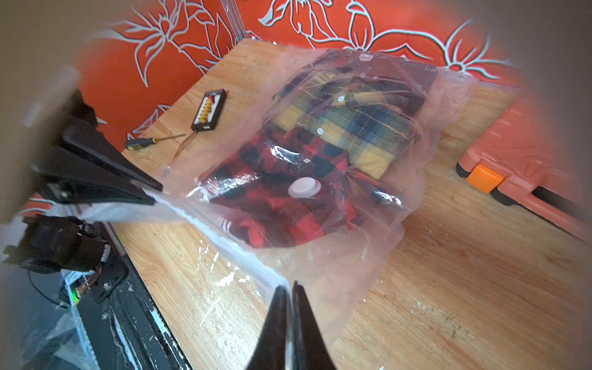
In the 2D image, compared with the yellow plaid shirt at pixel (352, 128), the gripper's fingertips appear lower.
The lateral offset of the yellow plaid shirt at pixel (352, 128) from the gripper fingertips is 10.7 centimetres right.
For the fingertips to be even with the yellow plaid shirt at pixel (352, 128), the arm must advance 30.6 centimetres.
